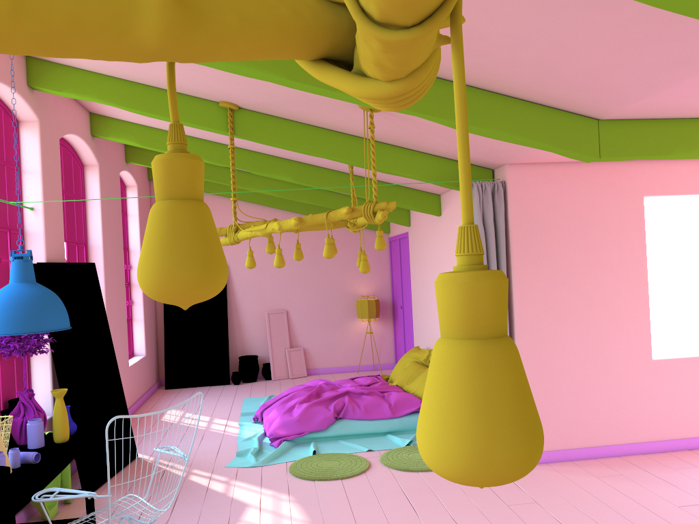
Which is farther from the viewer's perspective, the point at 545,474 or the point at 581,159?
the point at 545,474

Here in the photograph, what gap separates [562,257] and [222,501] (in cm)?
392

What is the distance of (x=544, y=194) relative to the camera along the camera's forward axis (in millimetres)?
5928

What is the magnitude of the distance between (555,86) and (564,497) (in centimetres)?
332

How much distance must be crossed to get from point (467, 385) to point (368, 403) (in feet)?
23.0

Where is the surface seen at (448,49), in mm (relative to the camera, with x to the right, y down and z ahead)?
(589, -1303, 3593)

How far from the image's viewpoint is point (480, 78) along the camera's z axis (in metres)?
3.92

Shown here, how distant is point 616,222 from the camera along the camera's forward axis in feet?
19.8

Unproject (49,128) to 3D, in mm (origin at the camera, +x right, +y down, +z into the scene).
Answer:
(-3055, -1430, 6164)

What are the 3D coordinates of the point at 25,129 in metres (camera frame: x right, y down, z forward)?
(-3.16, -1.36, 5.90)

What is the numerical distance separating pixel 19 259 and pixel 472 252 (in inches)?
153

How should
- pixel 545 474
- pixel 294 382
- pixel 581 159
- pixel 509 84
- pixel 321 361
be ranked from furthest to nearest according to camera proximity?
pixel 321 361 > pixel 294 382 > pixel 545 474 > pixel 581 159 > pixel 509 84

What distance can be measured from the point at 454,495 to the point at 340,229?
7162mm

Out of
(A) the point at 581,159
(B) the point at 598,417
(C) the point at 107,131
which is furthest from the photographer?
(C) the point at 107,131

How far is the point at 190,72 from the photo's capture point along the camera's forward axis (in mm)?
5107

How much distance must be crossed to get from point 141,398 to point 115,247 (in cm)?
260

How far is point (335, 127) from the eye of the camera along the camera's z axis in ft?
19.2

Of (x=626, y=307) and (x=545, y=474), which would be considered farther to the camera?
(x=626, y=307)

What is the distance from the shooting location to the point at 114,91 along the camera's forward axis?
5738mm

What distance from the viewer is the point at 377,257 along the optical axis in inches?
466

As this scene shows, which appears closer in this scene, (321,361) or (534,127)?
(534,127)

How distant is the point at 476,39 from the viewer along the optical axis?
133 inches

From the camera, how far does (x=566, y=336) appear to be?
19.5 feet
